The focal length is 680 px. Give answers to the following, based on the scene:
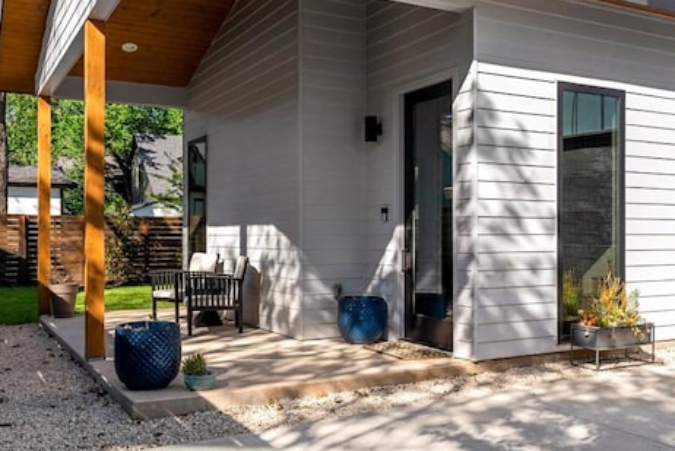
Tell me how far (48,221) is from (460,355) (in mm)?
5411

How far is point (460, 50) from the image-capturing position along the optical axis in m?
5.12

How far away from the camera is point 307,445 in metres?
3.59

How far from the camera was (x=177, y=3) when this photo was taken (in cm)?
729

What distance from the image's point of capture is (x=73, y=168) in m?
28.2

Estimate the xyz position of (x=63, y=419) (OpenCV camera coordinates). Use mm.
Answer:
(-1653, 1172, 4133)

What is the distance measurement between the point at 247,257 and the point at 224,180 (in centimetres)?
133

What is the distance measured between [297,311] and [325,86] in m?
2.08

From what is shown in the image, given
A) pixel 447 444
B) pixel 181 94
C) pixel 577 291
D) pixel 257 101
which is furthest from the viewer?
pixel 181 94

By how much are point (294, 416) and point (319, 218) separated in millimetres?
2438

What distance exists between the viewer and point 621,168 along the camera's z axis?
5727 mm

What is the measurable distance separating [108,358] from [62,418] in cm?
105

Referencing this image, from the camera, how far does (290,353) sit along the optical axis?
220 inches

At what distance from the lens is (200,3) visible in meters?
7.45

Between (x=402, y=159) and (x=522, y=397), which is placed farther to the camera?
(x=402, y=159)

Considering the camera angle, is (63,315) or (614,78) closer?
(614,78)

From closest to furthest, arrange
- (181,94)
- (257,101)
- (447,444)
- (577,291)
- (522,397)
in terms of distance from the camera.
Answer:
(447,444) < (522,397) < (577,291) < (257,101) < (181,94)

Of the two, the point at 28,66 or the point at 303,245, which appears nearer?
the point at 303,245

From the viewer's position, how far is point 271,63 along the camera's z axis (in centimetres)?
674

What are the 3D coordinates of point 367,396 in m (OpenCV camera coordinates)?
(0.20, 1.14, 4.57)

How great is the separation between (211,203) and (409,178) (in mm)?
3304

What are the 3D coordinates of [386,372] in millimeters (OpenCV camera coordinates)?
(343, 1035, 4802)

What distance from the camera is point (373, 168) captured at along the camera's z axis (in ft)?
20.9
